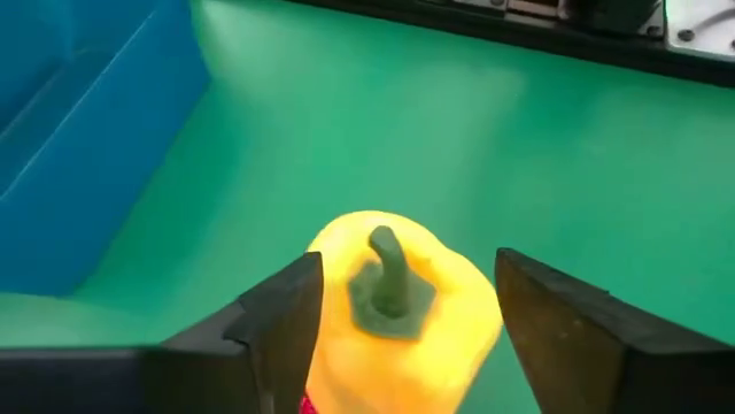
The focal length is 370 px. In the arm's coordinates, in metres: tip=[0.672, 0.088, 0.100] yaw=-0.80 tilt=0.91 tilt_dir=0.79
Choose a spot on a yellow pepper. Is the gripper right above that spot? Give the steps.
Yellow pepper: pixel (411, 320)
Spot straight below the gripper: (400, 274)
Offset right in the picture: about 0.004 m
Offset up in the picture: about -0.012 m
Picture right, in the arm's axes = (cos(yaw), sin(yaw)) = (cos(-0.80), sin(-0.80)) = (0.697, -0.717)
Picture up, in the arm's axes = (-sin(yaw), cos(yaw)) = (0.717, 0.697)
Move = offset right * picture right + offset up * picture up = 0.004 * (0.697, -0.717) + (-0.012) * (0.717, 0.697) = (-0.006, -0.011) m
New position = tip + move = (0.672, 0.088) + (-0.006, -0.011) = (0.666, 0.077) m
Length of the move = sqrt((-0.006)^2 + (-0.011)^2) = 0.013 m
Lined up (within 0.02 m)? 0.013 < 0.02, so yes
